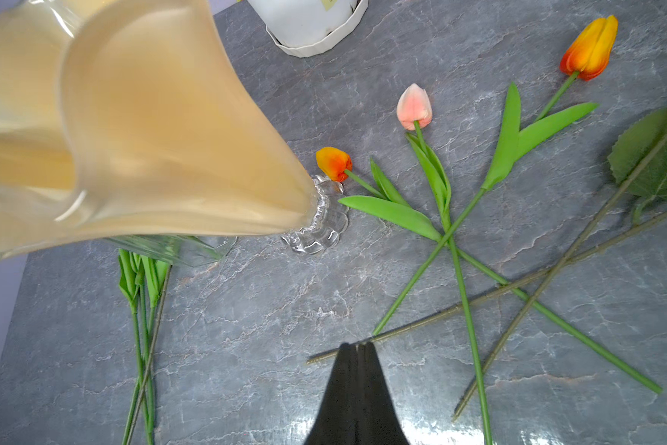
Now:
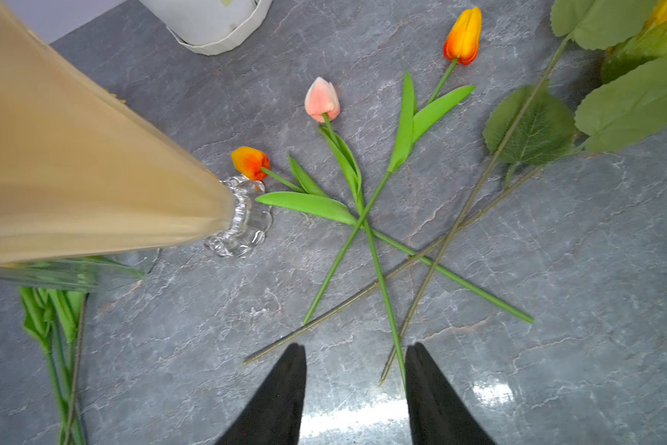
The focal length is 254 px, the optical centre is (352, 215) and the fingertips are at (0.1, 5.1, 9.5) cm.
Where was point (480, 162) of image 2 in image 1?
[597, 191]
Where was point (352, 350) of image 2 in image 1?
[423, 375]
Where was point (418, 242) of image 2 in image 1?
[511, 270]
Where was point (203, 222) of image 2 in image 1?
[293, 216]
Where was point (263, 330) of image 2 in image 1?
[328, 333]
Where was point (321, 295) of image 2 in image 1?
[395, 309]
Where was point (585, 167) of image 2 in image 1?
out of view
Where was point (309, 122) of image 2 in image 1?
[395, 129]
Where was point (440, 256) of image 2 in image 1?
[540, 290]
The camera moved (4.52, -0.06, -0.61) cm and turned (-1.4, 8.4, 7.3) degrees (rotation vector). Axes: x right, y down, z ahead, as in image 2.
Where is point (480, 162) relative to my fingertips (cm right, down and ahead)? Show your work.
In image 1: (597, 191)
Lens distortion: small
Without the rotation = (597, 191) rotated by (1.4, -8.4, -7.3) degrees = (530, 162)
Disparity in x = 530 - 480 = 50 px
Pixels from centre = 530 - 352 = 178 px
Depth = (focal length · move right - pixels from centre · move ahead) / disparity = (254 · 4.52 - 178 · (-0.61)) / 50 = (1148.08 - (-108.58)) / 50 = 1256.66 / 50 = 25.1 cm
Right of the camera ≈ 12.6 cm
Down from the camera ≈ -4.8 cm
Offset = (right, down, depth) - fingertips = (12.6, -4.8, 25.1) - (0.1, 5.1, 9.5) = (12.5, -9.9, 15.6) cm
Is that point where the fingertips would close? no
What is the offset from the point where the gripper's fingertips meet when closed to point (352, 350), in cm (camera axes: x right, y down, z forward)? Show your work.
In image 1: (423, 375)
Lens distortion: small
Without the rotation = (423, 375) rotated by (1.4, -8.4, -7.3) degrees = (402, 354)
Disparity in x = 402 - 352 = 50 px
Pixels from centre = 402 - 352 = 50 px
Depth = (focal length · move right - pixels from centre · move ahead) / disparity = (254 · 4.52 - 50 · (-0.61)) / 50 = (1148.08 - (-30.5)) / 50 = 1178.58 / 50 = 23.6 cm
Right of the camera ≈ 0.0 cm
Down from the camera ≈ 11.8 cm
Offset = (right, down, depth) - fingertips = (0.0, 11.8, 23.6) - (0.1, 5.1, 9.5) = (-0.1, 6.7, 14.1) cm
Is that point where the fingertips would close? no
